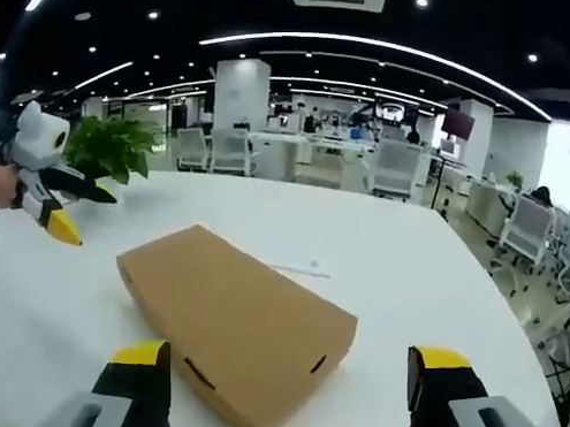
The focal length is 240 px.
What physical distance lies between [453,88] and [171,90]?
6922mm

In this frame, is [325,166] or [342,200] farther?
[325,166]

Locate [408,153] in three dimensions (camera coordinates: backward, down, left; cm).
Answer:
(-209.5, -60.4, -118.4)

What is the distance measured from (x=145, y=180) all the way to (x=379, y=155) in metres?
1.955

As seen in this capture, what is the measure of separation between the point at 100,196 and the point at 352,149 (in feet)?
9.594

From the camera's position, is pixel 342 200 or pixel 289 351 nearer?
pixel 289 351

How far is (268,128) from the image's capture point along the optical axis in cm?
547.3

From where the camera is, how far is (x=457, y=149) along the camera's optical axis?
273.2cm

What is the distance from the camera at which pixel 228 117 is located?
16.967 ft

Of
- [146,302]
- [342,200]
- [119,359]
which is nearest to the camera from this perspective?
[119,359]

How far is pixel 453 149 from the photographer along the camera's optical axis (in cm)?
275.2

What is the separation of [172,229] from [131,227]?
0.129 meters

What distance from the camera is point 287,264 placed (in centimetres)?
47.0

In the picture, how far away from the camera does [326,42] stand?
12.377 feet

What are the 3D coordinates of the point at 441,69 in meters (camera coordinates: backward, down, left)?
(-3.566, -3.064, -3.174)

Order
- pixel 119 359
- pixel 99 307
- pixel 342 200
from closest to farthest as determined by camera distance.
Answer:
pixel 119 359 < pixel 99 307 < pixel 342 200

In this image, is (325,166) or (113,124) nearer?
(113,124)

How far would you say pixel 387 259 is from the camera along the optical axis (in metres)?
0.513

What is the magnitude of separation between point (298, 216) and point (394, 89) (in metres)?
6.179

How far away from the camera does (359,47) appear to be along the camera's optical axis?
12.348 feet

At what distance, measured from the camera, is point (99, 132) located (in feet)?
1.678

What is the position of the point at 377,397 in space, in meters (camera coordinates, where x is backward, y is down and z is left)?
(-0.212, 0.215, -0.112)

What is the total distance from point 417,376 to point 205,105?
624.6 centimetres
